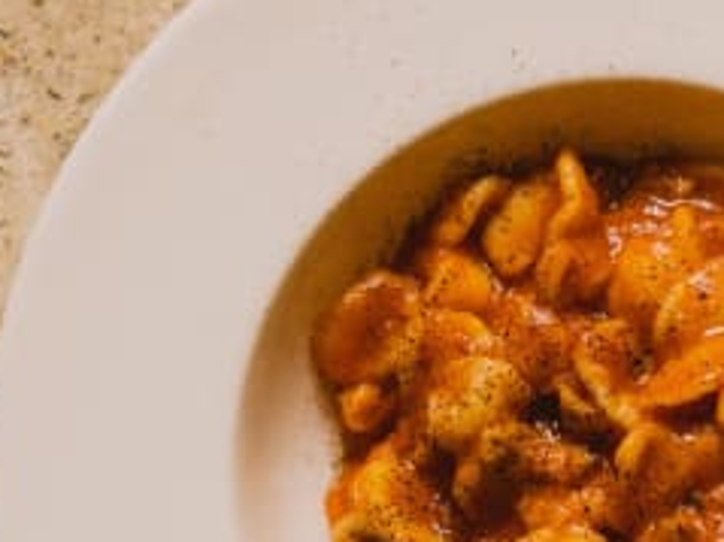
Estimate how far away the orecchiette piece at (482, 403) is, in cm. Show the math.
Opposite edges: (424, 429), (519, 370)
True span: about 2.5 cm
Apparent span = sqrt((519 - 424)^2 + (429 - 370)^2) = 112 px
Focal length: about 2190 px
Depth = focal length * true span / apparent span = 2190 * 2.5 / 112 = 48.9 cm
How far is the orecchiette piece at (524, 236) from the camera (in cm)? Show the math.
Opposite edges: (546, 181), (499, 275)
True span: about 2.5 cm
Apparent span = sqrt((546 - 499)^2 + (275 - 181)^2) = 105 px
Depth = focal length * true span / apparent span = 2190 * 2.5 / 105 = 52.1 cm
